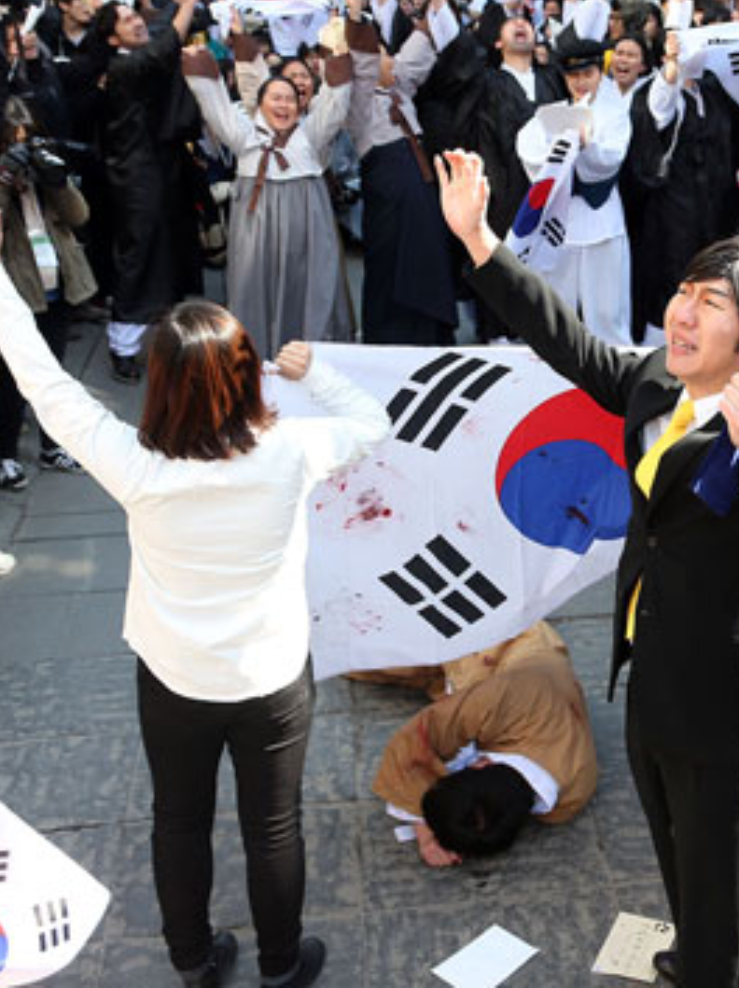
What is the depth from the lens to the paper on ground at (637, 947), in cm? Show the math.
Opposite edges: (607, 931), (672, 946)
Actual size across the view ~ 16.6 cm
Apparent size = sqrt((672 - 607)**2 + (946 - 931)**2) = 67 px
Focal length ~ 1400 px
Distance = focal length * actual size / apparent size = 1400 * 16.6 / 67 = 346.9 cm
